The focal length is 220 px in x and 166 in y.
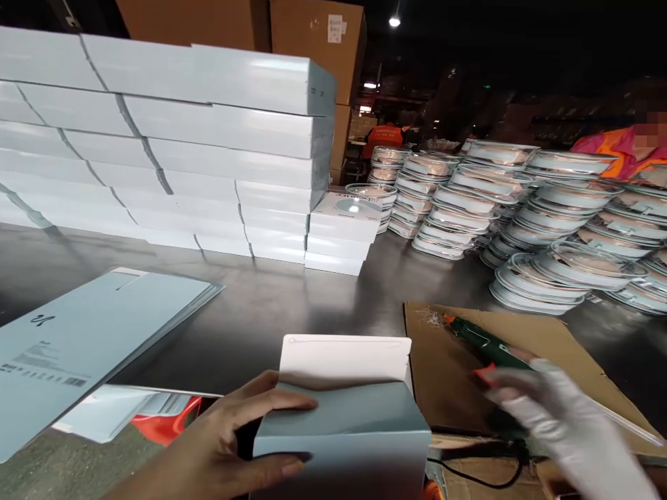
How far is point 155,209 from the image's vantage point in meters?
0.529

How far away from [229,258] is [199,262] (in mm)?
69

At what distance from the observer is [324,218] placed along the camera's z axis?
438 mm

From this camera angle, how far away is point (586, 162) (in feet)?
1.623

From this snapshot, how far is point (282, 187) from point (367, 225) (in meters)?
0.181

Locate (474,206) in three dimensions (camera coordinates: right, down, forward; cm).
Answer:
(32.9, -13.4, 49.6)

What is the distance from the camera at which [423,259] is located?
692mm

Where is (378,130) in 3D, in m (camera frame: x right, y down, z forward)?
(0.613, -2.116, 2.929)

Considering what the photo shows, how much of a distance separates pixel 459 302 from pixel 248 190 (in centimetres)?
85.8

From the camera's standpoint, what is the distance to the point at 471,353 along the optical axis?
0.350 metres

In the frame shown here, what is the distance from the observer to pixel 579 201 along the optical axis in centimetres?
42.3

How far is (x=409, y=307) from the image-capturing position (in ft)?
1.456

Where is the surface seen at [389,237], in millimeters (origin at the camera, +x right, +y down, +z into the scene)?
(205, -59, 790)

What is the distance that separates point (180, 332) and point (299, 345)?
29.3cm

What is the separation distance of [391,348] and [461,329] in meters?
0.226

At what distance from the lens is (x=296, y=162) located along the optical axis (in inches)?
13.92

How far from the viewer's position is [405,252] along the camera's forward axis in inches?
29.87

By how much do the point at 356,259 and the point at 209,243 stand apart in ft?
1.274
